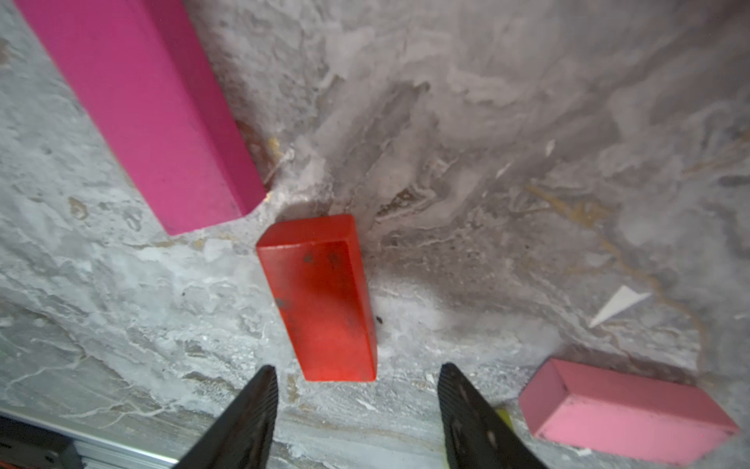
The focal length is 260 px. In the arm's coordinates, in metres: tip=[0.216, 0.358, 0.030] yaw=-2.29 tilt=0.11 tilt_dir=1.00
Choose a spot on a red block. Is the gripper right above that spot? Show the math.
Red block: at (321, 299)
Spot straight below the gripper: (363, 375)
Offset right in the picture: about -0.013 m
Offset up in the picture: about 0.033 m
Picture right, in the arm's axes = (cos(yaw), sin(yaw)) = (cos(-2.29), sin(-2.29)) = (-0.659, -0.752)
Picture up, in the arm's axes = (-sin(yaw), cos(yaw)) = (0.752, -0.659)
Move = offset right * picture right + offset up * picture up = -0.013 * (-0.659, -0.752) + 0.033 * (0.752, -0.659) = (0.033, -0.012) m
Goal = tip + move = (0.216, 0.358) + (0.033, -0.012) = (0.249, 0.346) m
Distance to move = sqrt(0.033^2 + (-0.012)^2) = 0.035 m
Lined up (within 0.02 m)? 0.035 >= 0.02, so no
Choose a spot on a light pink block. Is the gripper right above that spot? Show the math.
Light pink block: at (625, 414)
Spot straight below the gripper: (363, 375)
Offset right in the picture: about 0.093 m
Offset up in the picture: about -0.006 m
Picture right, in the arm's axes = (cos(yaw), sin(yaw)) = (cos(-2.29), sin(-2.29)) = (-0.659, -0.752)
Picture up, in the arm's axes = (-sin(yaw), cos(yaw)) = (0.752, -0.659)
Move = offset right * picture right + offset up * picture up = 0.093 * (-0.659, -0.752) + (-0.006) * (0.752, -0.659) = (-0.066, -0.066) m
Goal = tip + move = (0.216, 0.358) + (-0.066, -0.066) = (0.150, 0.292) m
Distance to move = sqrt((-0.066)^2 + (-0.066)^2) = 0.093 m
Lined up (within 0.02 m)? 0.093 >= 0.02, so no
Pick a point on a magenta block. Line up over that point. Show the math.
Magenta block: at (142, 101)
Spot straight below the gripper: (363, 375)
Offset right in the picture: about -0.052 m
Offset up in the picture: about 0.086 m
Picture right, in the arm's axes = (cos(yaw), sin(yaw)) = (cos(-2.29), sin(-2.29)) = (-0.659, -0.752)
Picture up, in the arm's axes = (-sin(yaw), cos(yaw)) = (0.752, -0.659)
Move = offset right * picture right + offset up * picture up = -0.052 * (-0.659, -0.752) + 0.086 * (0.752, -0.659) = (0.099, -0.018) m
Goal = tip + move = (0.216, 0.358) + (0.099, -0.018) = (0.315, 0.340) m
Distance to move = sqrt(0.099^2 + (-0.018)^2) = 0.101 m
Already lined up (within 0.02 m)? 0.101 >= 0.02, so no
